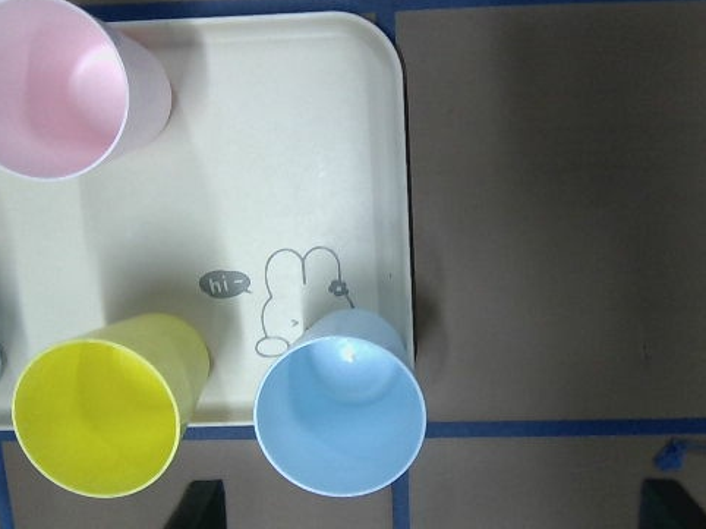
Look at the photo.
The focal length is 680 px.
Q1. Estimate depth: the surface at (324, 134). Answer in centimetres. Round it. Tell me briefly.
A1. In this image, the depth of the surface at (324, 134) is roughly 36cm.

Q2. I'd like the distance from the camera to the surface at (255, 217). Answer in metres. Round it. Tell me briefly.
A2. The distance from the camera to the surface at (255, 217) is 0.37m.

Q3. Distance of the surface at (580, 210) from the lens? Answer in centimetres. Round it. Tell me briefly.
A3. The camera sees the surface at (580, 210) at a depth of 36cm.

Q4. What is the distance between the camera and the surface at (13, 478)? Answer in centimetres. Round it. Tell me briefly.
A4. Relative to the camera, the surface at (13, 478) sits at a depth of 42cm.

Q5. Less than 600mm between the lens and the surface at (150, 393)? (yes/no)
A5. Yes

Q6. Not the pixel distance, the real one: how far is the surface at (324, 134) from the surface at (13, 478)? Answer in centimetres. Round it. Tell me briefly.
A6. As the crow flies, the surface at (324, 134) to the surface at (13, 478) is 28cm.

